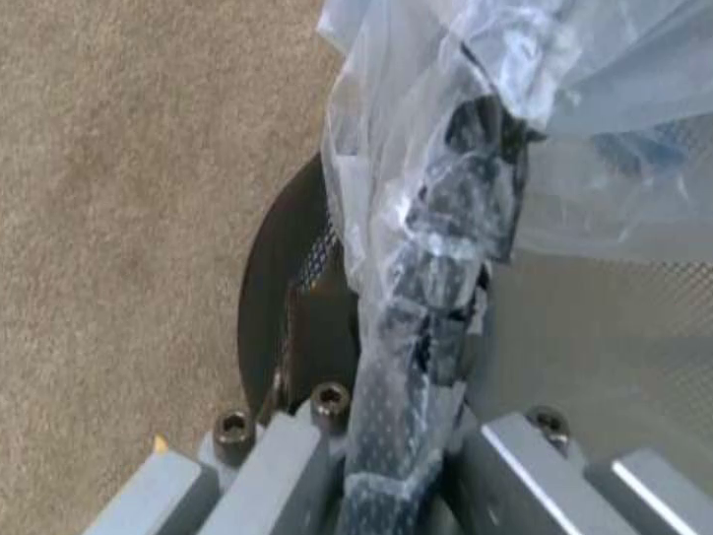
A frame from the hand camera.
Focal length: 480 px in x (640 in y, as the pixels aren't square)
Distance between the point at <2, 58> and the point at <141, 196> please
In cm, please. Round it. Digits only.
13

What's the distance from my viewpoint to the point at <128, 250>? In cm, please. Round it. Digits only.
35

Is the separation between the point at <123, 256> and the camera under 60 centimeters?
Yes.

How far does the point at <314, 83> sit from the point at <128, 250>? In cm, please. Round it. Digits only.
18

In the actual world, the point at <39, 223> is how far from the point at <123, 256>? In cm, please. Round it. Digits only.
6

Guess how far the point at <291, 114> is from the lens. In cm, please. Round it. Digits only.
39

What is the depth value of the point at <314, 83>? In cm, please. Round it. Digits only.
40

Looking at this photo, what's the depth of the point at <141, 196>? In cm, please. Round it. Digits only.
36

